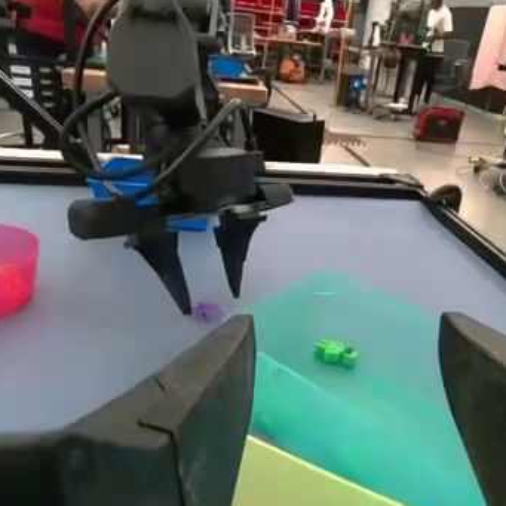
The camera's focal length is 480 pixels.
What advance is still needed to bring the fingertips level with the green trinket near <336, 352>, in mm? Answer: around 237mm
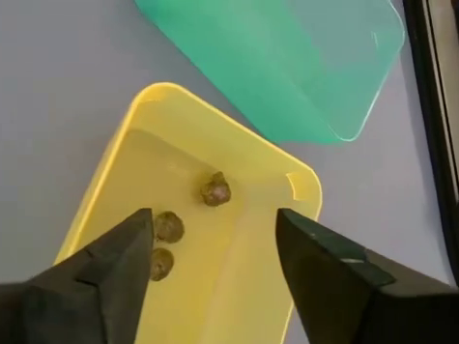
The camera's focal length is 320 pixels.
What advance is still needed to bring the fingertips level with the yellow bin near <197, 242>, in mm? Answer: around 95mm
